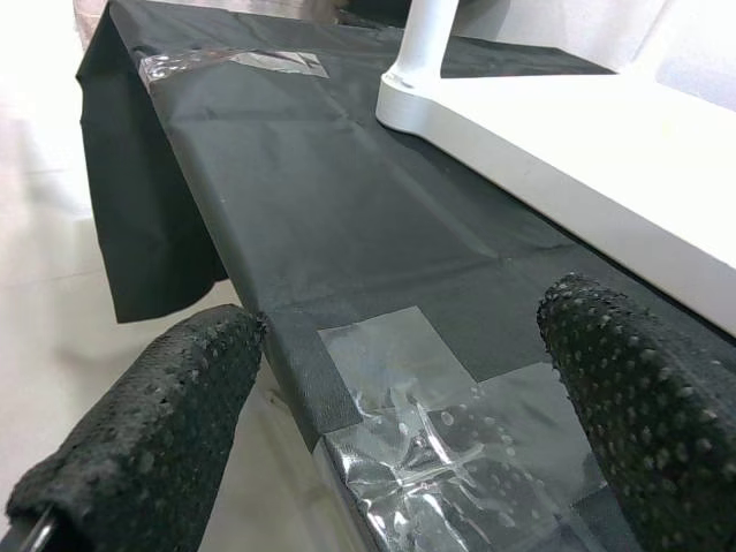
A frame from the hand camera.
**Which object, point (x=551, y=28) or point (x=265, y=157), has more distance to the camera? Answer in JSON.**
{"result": "point (x=551, y=28)"}

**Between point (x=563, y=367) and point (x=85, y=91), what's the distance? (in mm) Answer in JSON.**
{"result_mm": 705}

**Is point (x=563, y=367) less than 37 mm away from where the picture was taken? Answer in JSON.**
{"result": false}

